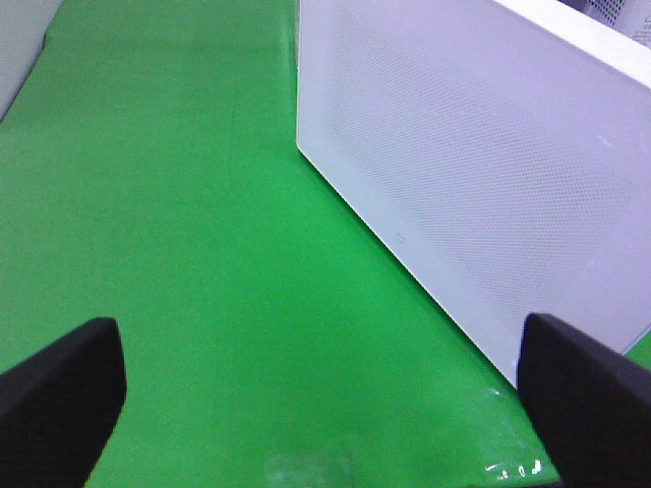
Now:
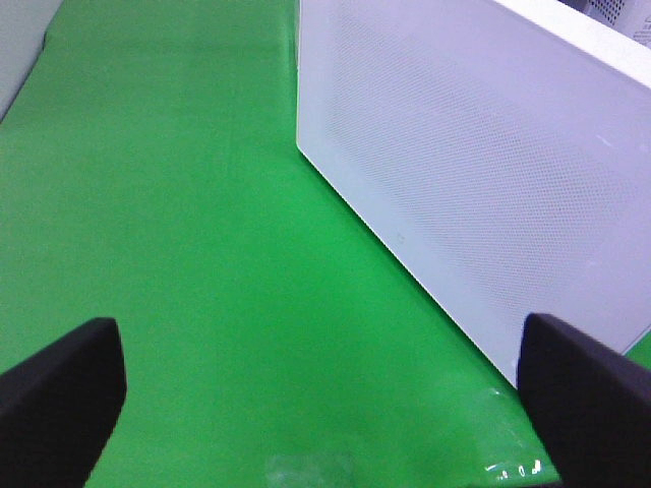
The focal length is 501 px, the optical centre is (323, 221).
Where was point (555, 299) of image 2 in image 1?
[556, 299]
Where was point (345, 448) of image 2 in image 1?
[345, 449]
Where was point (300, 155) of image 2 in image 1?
[300, 154]
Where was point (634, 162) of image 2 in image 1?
[634, 162]
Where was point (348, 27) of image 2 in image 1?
[348, 27]
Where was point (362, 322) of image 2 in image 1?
[362, 323]
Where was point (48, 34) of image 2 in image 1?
[48, 34]
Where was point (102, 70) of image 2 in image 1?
[102, 70]
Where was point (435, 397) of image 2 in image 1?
[436, 397]
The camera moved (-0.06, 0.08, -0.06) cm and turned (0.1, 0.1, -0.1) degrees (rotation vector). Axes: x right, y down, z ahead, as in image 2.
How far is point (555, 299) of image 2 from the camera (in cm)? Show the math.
Same point in image 1: (556, 299)
Lens distortion: small
Corrected for the turn = (556, 299) rotated by (-0.1, -0.1, 0.1) degrees = (555, 300)
Disparity in y = 300 − 299 = 1 px, too small to triangulate
Estimated depth ≈ 31.6 cm
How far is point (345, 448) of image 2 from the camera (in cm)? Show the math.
Same point in image 1: (345, 449)
Lens distortion: small
Corrected for the turn = (345, 449) rotated by (-0.1, -0.1, 0.1) degrees = (344, 450)
Disparity in y = 450 − 448 = 2 px, too small to triangulate
Estimated depth ≈ 35.9 cm
